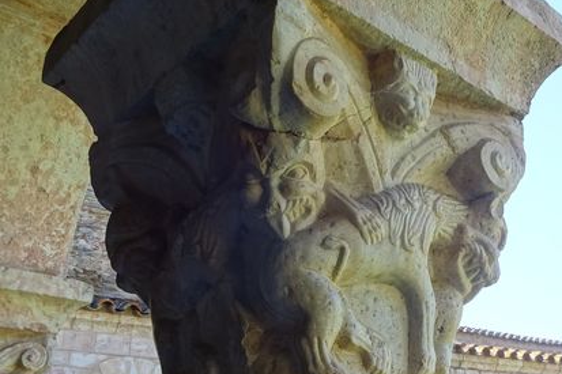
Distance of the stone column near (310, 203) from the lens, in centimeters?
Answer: 127.0 centimeters
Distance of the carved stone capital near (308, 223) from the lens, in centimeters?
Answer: 126.9 centimeters
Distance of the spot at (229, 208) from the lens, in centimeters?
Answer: 128.3 centimeters
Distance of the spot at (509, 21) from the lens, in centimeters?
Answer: 149.6 centimeters
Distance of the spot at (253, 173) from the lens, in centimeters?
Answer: 125.8 centimeters
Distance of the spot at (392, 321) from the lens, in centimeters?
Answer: 132.5 centimeters
